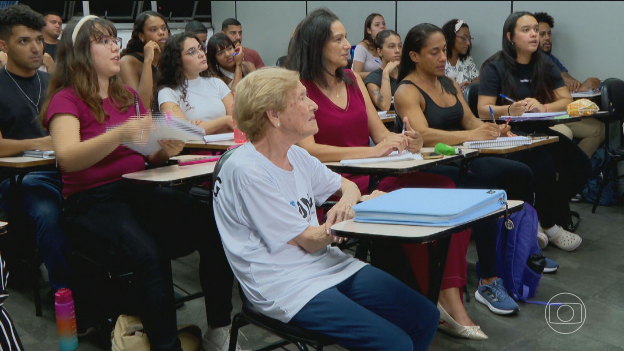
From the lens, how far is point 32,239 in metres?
2.88

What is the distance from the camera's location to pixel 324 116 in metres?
2.68

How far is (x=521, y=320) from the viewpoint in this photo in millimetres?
2588

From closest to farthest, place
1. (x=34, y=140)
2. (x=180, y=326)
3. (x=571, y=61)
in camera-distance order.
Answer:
1. (x=180, y=326)
2. (x=34, y=140)
3. (x=571, y=61)

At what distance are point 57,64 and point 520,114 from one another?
2.54m

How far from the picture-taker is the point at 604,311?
2639mm

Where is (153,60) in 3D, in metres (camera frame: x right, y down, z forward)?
(-1.20, -0.87, 4.30)

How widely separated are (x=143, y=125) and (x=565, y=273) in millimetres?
2364

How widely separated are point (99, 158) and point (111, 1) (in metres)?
6.74

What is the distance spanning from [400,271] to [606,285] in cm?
137

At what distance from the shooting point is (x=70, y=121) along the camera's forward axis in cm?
225

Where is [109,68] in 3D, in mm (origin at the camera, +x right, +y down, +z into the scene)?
(-862, -457, 2422)

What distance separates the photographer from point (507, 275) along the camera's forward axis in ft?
9.12

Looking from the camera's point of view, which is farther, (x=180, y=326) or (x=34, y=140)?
(x=34, y=140)

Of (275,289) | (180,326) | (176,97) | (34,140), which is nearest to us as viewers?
(275,289)

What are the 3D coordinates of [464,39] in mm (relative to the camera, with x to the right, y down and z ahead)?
(1542, -1371, 5750)

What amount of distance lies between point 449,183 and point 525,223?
1.57 feet

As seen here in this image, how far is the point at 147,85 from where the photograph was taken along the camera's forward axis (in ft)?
13.3

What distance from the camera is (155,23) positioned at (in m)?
4.30

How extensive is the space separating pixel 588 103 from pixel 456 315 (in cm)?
181

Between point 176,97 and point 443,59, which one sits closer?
point 443,59

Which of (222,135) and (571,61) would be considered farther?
(571,61)

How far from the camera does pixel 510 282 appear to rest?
109 inches
